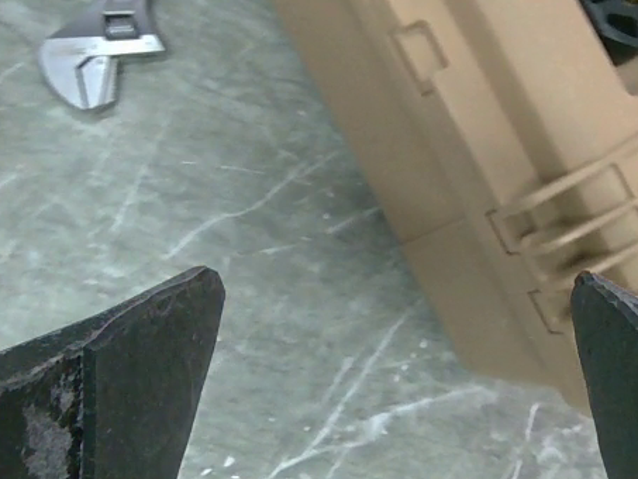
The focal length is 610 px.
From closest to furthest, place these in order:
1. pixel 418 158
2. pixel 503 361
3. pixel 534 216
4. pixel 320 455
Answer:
pixel 534 216, pixel 418 158, pixel 503 361, pixel 320 455

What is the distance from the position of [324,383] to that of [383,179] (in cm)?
13.7

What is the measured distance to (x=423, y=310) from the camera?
42.6 centimetres

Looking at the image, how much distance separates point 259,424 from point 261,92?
21.6 cm

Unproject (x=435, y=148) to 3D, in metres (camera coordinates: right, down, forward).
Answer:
(0.053, -0.041, 0.268)

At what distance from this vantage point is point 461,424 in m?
0.419

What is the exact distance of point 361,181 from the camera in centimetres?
43.2

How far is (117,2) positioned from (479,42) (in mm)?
256

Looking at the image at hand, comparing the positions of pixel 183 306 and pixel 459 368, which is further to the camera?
pixel 459 368

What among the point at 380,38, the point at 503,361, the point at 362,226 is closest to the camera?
the point at 380,38

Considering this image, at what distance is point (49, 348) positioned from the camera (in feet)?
0.337

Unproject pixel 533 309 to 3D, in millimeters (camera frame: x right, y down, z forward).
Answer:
(94, 31, 256)

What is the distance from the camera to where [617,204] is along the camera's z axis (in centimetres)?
22.3

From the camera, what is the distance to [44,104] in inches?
15.23

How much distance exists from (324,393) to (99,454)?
12.10 inches

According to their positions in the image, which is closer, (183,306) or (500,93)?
(183,306)

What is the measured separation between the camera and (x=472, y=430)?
420mm

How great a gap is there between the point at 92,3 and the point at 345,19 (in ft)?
0.597

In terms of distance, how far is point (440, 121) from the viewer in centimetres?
25.5

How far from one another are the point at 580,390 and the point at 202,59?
312 millimetres

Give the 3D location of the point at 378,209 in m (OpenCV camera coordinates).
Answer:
(0.043, -0.022, 0.431)

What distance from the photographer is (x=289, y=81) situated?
1.410 feet

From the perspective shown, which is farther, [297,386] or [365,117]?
[297,386]
